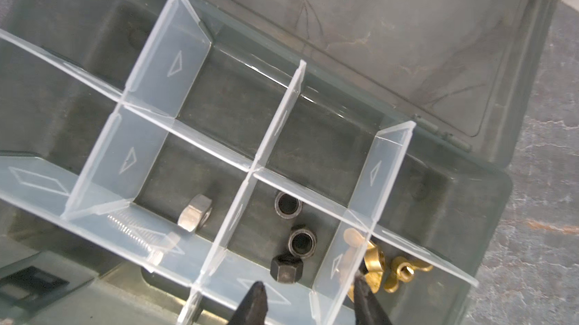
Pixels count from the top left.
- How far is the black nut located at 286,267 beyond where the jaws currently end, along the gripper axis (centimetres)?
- About 5 centimetres
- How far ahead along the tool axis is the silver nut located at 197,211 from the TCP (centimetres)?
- About 6 centimetres
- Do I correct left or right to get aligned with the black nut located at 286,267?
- Left
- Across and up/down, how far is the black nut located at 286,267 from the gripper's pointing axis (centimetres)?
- Left 2 centimetres, then down 4 centimetres
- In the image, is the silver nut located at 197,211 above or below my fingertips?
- Above
